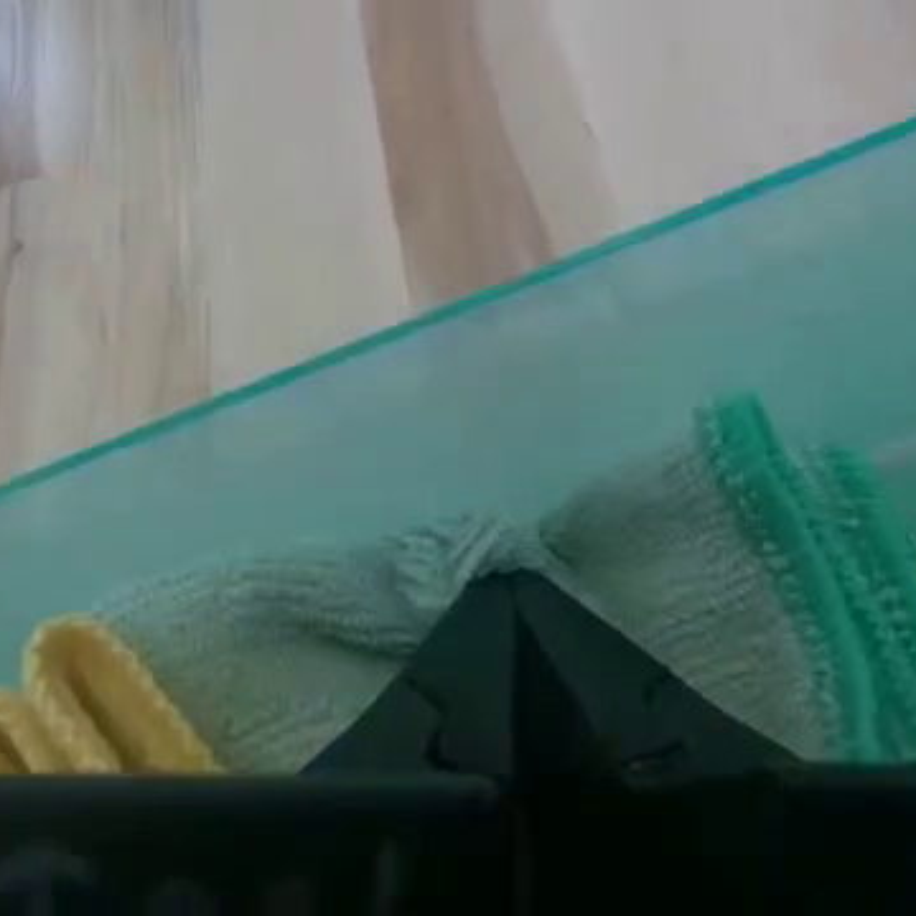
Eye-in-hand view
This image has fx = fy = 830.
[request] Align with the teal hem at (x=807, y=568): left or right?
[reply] I'm going with right.
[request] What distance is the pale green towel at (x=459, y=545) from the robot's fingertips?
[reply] It measures 0.4 in.
